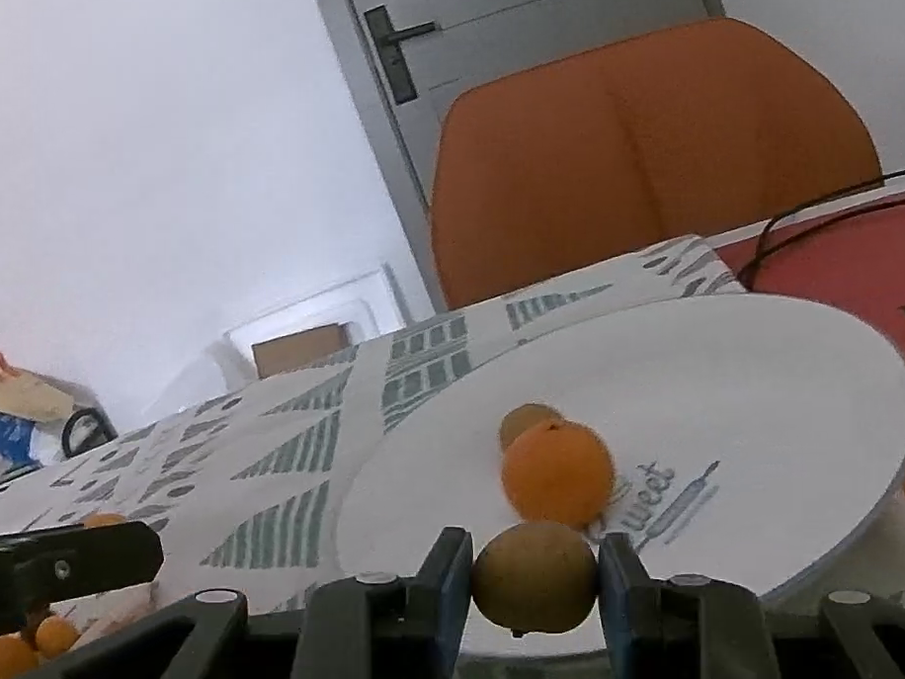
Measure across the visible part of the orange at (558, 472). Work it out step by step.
Real size ≈ 4.2 cm
Edge pixels: (502, 463), (616, 483)
Size in the image = √((616 - 502)² + (483 - 463)²) = 116 px
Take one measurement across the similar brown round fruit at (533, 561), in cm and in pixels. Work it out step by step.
Real size ≈ 1.9 cm
Edge pixels: (531, 521), (537, 633)
Size in the image = √((537 - 531)² + (633 - 521)²) = 112 px
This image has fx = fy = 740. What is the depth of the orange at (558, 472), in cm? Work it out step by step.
Depth = focal length · real size / size in the image = 740 · 4.2 / 116 = 26.8 cm
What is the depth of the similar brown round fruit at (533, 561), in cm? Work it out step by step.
Depth = focal length · real size / size in the image = 740 · 1.9 / 112 = 12.6 cm
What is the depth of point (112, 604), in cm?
31.9
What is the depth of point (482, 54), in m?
1.583
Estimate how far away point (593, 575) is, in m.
0.121
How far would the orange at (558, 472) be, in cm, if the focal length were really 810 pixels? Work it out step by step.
Depth = focal length · real size / size in the image = 810 · 4.2 / 116 = 29.3 cm
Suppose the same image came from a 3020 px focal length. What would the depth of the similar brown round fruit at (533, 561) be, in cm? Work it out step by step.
Depth = focal length · real size / size in the image = 3020 · 1.9 / 112 = 51.2 cm
